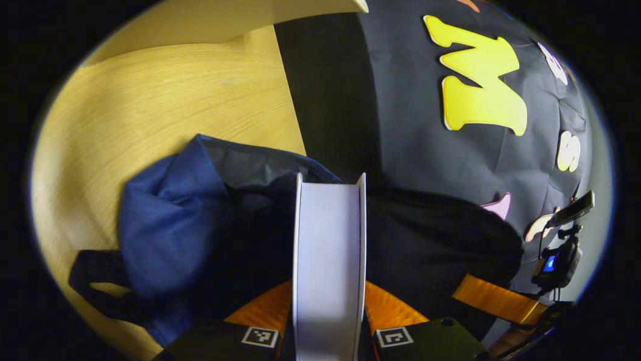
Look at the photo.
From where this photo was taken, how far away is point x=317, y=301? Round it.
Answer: The depth is 0.08 meters.
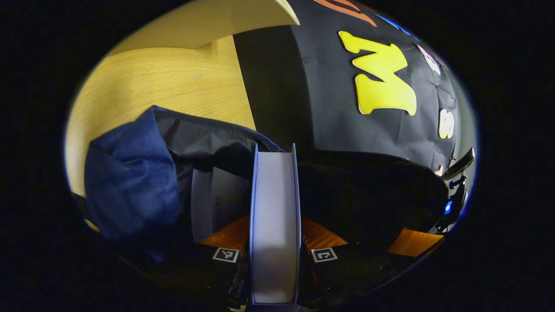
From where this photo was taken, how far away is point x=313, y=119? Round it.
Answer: The depth is 0.37 meters.
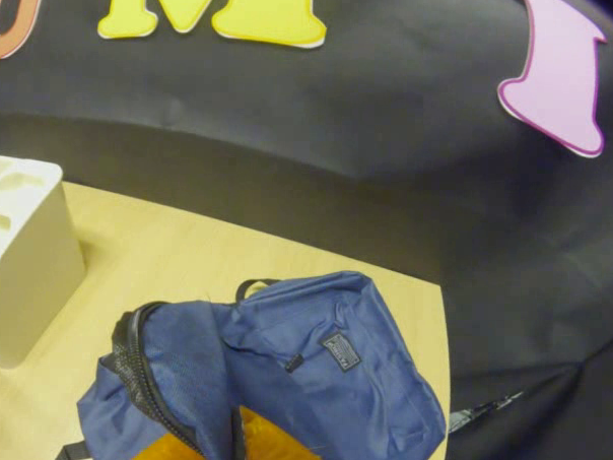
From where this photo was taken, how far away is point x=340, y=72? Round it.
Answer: The depth is 0.40 meters.
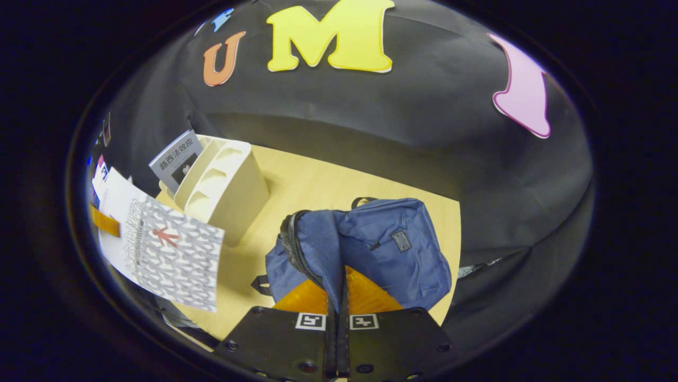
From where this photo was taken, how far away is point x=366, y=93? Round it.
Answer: The depth is 0.32 meters.
